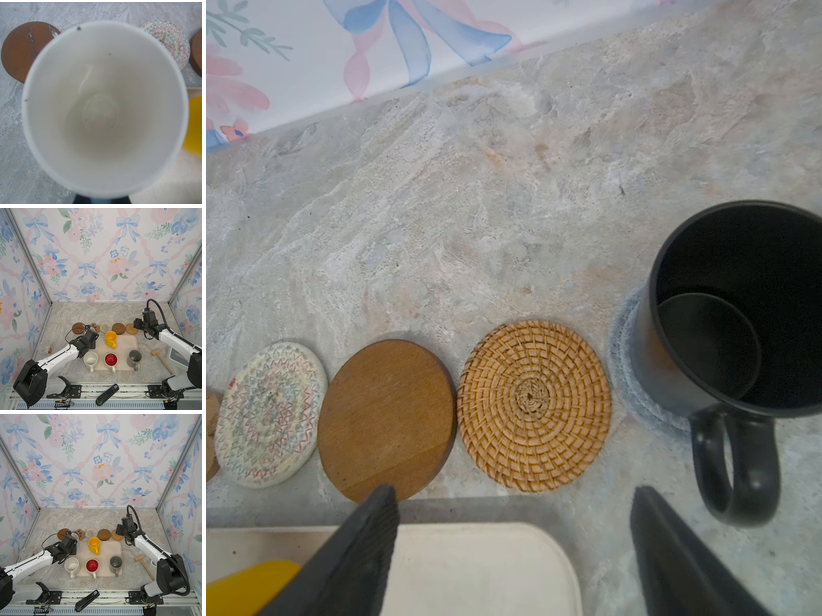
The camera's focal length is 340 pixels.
sideways offset of the black mug at (767, 303) from fingertips: 0.142 m to the right
the black mug at (767, 303) observed depth: 0.190 m
the grey-blue crocheted coaster at (620, 347) separation from fingertips: 0.159 m
